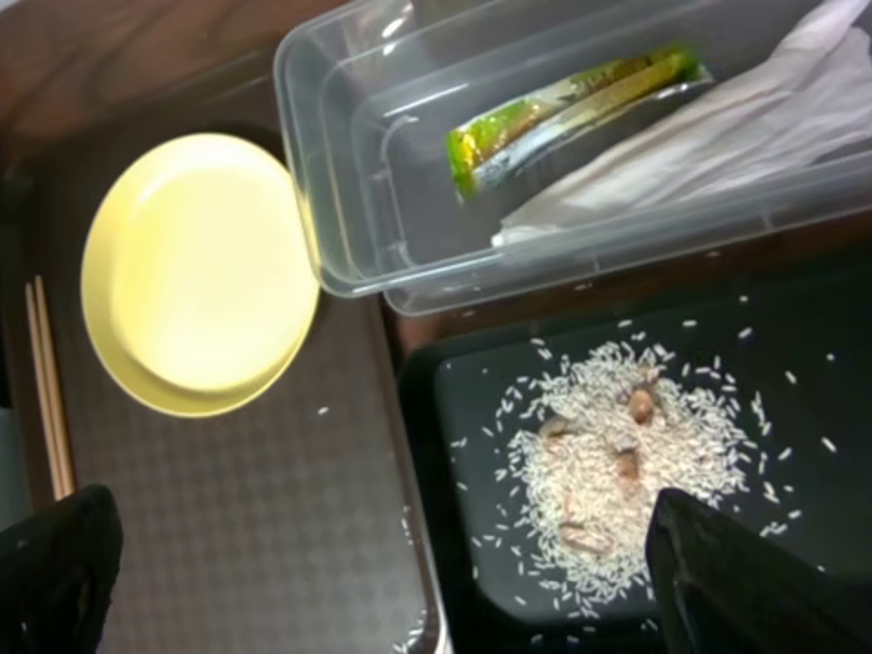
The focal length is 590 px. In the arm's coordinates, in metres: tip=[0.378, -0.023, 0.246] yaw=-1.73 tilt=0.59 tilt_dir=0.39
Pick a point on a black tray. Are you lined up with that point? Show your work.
Black tray: pixel (863, 307)
Where the gripper would land: (525, 416)
Error right in the picture: about 0.159 m
Error up in the picture: about 0.056 m
Picture right, in the arm's axes = (cos(yaw), sin(yaw)) = (cos(-1.73), sin(-1.73)) = (-0.159, -0.987)
Picture up, in the arm's axes = (-sin(yaw), cos(yaw)) = (0.987, -0.159)
Move = error right * picture right + error up * picture up = 0.159 * (-0.159, -0.987) + 0.056 * (0.987, -0.159) = (0.030, -0.166) m
Target = tip + move = (0.378, -0.023) + (0.030, -0.166) = (0.408, -0.189) m
Distance to move = sqrt(0.030^2 + (-0.166)^2) = 0.169 m
Lined up (within 0.02 m)? 0.169 >= 0.02, so no
